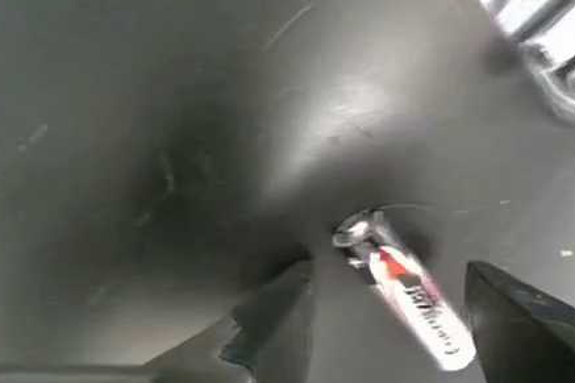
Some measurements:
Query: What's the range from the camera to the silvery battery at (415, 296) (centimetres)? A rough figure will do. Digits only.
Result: 12
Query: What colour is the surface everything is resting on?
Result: The surface is dark grey.
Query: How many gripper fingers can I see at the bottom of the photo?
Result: Two fingers
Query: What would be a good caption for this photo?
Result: A gripper reaches toward a small cylindrical object with a printed label, with something shiny in the corner.
